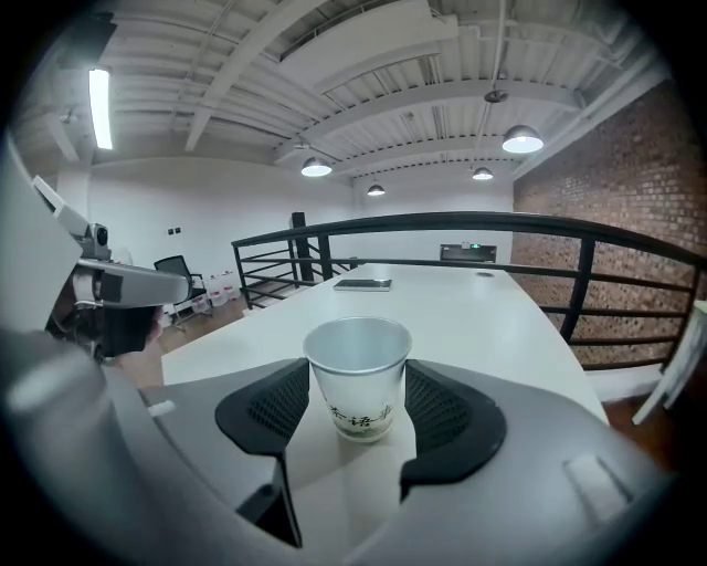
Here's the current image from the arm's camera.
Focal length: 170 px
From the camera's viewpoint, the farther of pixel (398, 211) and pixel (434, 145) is pixel (398, 211).
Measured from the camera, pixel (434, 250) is 16.6 ft away.
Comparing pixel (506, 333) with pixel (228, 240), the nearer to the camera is pixel (506, 333).
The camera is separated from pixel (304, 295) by 1.4 ft.
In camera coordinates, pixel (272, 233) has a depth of 4.1 ft.
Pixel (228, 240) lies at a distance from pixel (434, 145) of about 16.2 ft.
